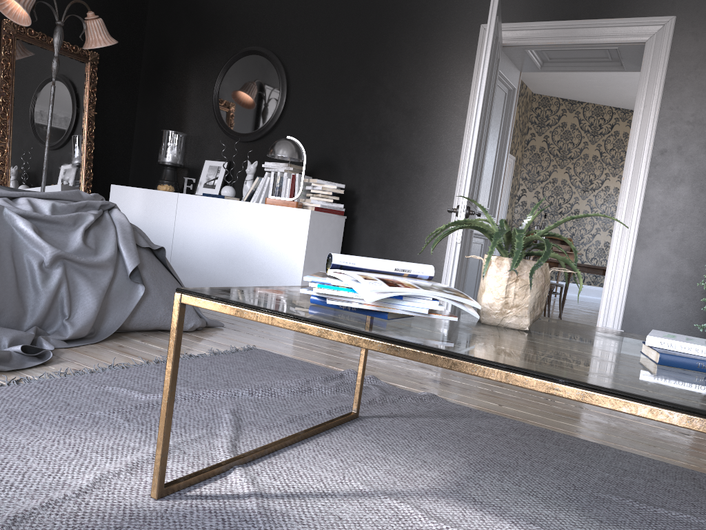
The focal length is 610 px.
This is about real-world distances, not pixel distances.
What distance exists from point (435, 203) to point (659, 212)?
5.48 ft

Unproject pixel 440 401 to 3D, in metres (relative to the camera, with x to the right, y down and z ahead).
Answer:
(0.42, 0.61, 2.98)

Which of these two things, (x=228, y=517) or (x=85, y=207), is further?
(x=85, y=207)

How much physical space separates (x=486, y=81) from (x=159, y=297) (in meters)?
2.41

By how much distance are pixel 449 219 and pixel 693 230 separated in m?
1.76

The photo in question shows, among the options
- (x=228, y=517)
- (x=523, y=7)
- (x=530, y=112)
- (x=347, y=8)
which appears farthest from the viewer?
(x=530, y=112)

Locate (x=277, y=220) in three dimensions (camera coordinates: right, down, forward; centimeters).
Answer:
(-62, -47, 505)

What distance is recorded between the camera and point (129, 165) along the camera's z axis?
6.85m

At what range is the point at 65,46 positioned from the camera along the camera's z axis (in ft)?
19.4

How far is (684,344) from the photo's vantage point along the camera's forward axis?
1459 mm

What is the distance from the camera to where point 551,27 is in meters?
4.58

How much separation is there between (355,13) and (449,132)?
4.81 ft

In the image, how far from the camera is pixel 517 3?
4740mm

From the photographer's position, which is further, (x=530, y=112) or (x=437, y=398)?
(x=530, y=112)

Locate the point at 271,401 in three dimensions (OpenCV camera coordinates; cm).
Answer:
(-35, 53, 259)

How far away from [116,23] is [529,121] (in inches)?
322

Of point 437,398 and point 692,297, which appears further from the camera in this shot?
point 692,297

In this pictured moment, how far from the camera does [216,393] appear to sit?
2546 millimetres

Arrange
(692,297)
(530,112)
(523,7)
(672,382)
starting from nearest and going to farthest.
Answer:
(672,382) < (692,297) < (523,7) < (530,112)

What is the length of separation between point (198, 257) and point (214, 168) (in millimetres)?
1171

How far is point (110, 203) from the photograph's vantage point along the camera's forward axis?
3.72m

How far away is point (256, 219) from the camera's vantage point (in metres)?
5.16

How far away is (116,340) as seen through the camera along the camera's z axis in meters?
3.33
